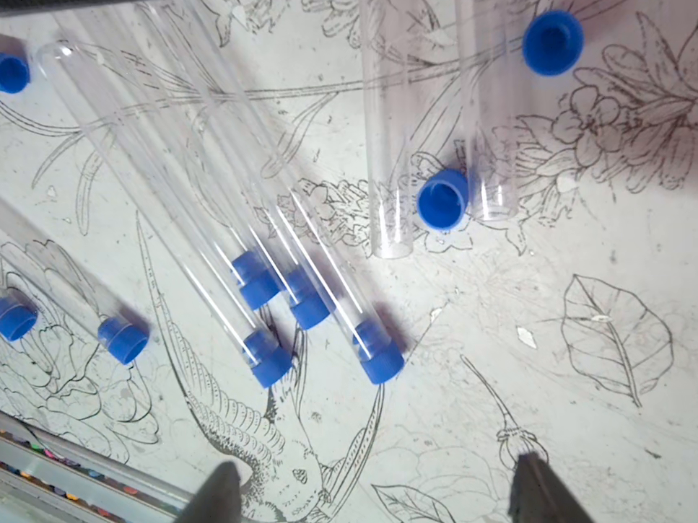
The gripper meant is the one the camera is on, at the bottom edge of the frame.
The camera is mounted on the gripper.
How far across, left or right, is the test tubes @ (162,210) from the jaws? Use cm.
left: 9.7
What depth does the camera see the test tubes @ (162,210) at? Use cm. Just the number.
21.4
